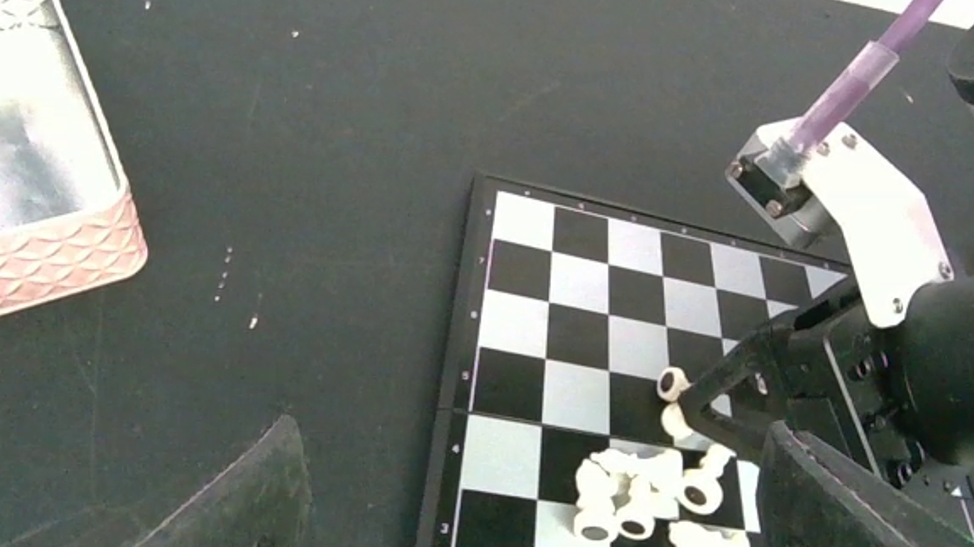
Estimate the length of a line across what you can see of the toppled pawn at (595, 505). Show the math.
Physical size ≈ 3.1 cm
Edge pixels: (595, 463), (595, 541)
Size in pixels = 541 - 463 = 78 px
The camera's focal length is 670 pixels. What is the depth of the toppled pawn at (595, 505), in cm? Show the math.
Distance = focal length * physical size / size in pixels = 670 * 3.1 / 78 = 26.6 cm
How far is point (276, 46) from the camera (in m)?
0.405
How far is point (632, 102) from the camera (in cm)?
47.0
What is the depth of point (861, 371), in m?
0.200
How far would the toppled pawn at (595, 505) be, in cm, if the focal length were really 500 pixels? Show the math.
Distance = focal length * physical size / size in pixels = 500 * 3.1 / 78 = 19.9 cm
